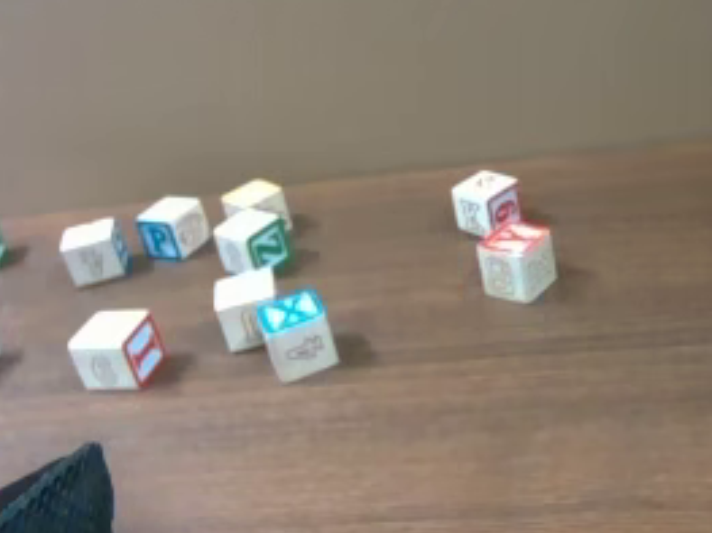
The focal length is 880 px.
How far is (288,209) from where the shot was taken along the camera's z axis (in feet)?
2.088

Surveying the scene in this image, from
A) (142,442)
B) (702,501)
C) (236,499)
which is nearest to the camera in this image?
(702,501)

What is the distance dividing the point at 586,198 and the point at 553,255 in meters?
0.100

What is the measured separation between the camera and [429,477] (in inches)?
14.62

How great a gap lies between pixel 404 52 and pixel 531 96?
9.3 cm

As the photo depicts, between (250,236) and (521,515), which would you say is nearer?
(521,515)

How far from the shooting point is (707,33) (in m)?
0.548

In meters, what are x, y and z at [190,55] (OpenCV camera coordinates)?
(-0.112, -0.149, 0.637)

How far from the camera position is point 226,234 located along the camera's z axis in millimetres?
551

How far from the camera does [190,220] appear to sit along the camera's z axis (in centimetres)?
60.0

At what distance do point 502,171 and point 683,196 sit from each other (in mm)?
139

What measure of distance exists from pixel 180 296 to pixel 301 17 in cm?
20.2

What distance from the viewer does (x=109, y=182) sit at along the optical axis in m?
0.709

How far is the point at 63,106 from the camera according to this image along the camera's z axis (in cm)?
68.0

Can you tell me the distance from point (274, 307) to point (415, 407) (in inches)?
3.55

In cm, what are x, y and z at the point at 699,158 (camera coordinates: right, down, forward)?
(23.0, -7.2, 55.7)

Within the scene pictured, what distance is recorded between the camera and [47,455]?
455 millimetres

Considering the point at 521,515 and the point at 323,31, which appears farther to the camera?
the point at 323,31

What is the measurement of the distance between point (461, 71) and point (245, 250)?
0.192 metres

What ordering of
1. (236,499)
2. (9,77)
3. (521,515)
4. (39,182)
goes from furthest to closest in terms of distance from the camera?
(39,182), (9,77), (236,499), (521,515)

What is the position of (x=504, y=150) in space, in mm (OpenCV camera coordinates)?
(108, -84, 626)

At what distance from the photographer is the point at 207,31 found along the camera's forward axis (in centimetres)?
62.4

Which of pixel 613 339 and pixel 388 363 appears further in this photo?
pixel 388 363
